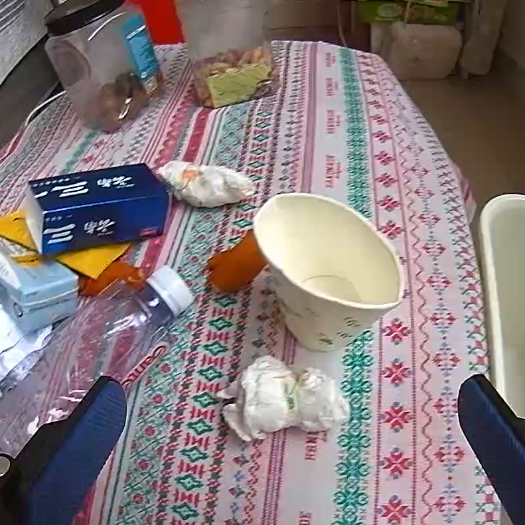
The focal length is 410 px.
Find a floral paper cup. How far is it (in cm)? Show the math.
Position in the image: (328, 273)
Edge pixels: (269, 198), (371, 326)
Span in the image = √((371 − 269)² + (326 − 198)²) = 164 px
Actual span ≈ 8.6 cm
Distance = focal length × actual span ÷ span in the image = 410 × 8.6 ÷ 164 = 21.5 cm
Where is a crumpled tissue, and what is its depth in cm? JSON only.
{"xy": [288, 395], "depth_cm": 20.8}
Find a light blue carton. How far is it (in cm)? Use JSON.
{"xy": [22, 279], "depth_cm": 23.7}
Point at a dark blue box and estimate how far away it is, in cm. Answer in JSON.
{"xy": [102, 206], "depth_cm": 26.7}
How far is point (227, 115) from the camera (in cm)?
40.6
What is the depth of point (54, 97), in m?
0.904
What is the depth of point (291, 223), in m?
0.217
